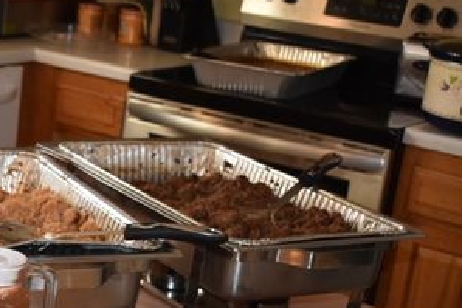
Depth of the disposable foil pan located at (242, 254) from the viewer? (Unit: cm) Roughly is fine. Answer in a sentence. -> The disposable foil pan located at (242, 254) appears at a camera distance of 195 cm.
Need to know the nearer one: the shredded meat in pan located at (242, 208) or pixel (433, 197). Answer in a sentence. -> Between the shredded meat in pan located at (242, 208) and pixel (433, 197), the one that comes first in depth is the shredded meat in pan located at (242, 208).
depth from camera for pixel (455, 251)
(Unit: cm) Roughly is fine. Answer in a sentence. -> Seen from the camera, pixel (455, 251) lies at a depth of 292 cm.
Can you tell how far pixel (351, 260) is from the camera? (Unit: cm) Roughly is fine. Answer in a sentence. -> From where the picture was taken, pixel (351, 260) is about 201 cm away.
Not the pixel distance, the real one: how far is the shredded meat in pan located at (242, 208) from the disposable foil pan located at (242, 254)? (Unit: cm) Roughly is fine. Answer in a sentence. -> The actual distance between the shredded meat in pan located at (242, 208) and the disposable foil pan located at (242, 254) is close to 22 cm.
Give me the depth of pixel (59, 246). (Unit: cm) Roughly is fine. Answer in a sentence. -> The range from the camera to pixel (59, 246) is 184 cm.
